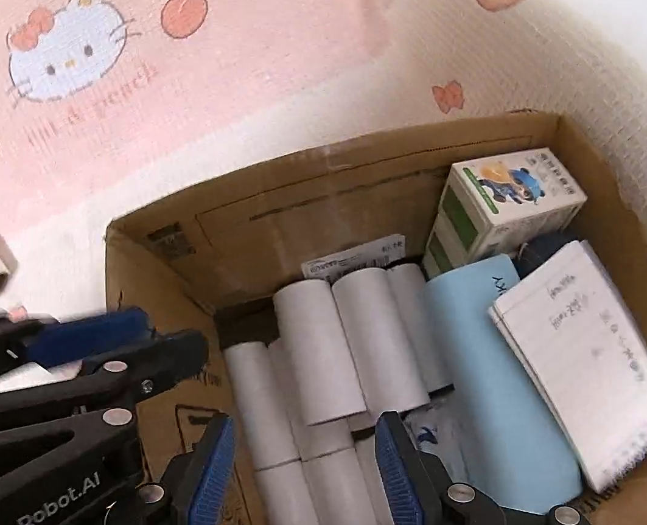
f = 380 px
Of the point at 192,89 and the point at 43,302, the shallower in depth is the point at 43,302.
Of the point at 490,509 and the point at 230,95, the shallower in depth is the point at 490,509.
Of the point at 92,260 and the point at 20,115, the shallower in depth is the point at 92,260.
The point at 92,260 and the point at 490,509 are 0.36 metres apart.
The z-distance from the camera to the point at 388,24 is 0.44 metres.
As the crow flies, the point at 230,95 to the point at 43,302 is 0.30 metres.
